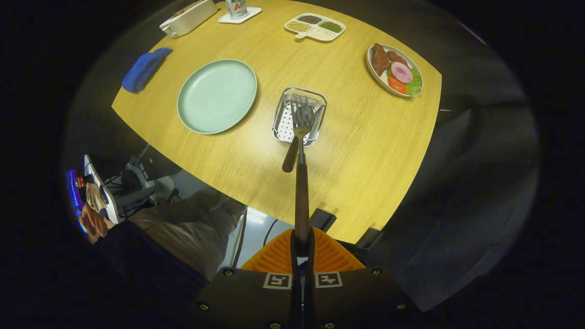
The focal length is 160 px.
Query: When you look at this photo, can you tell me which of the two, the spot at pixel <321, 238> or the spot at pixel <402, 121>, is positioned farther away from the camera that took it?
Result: The spot at pixel <402, 121>
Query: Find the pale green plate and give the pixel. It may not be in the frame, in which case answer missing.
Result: <217, 96>
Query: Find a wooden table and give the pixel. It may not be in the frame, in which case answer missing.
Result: <354, 146>
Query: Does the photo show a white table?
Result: No
